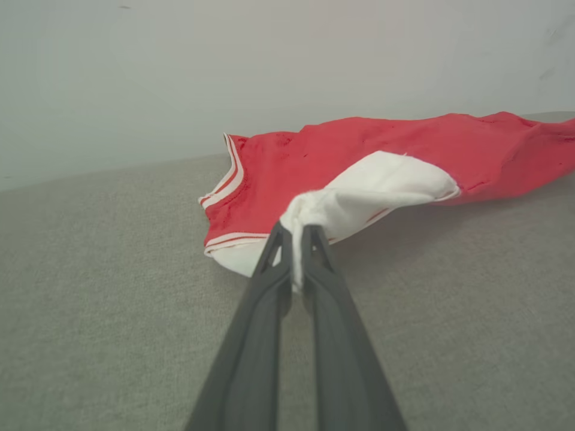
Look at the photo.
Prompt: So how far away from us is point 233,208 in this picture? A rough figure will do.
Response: 280 millimeters.

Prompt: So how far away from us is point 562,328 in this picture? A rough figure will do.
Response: 180 millimeters.

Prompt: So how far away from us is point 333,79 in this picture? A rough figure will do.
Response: 514 millimeters.

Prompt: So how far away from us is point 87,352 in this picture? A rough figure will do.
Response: 190 millimeters.

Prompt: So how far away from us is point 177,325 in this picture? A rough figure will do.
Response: 200 millimeters.

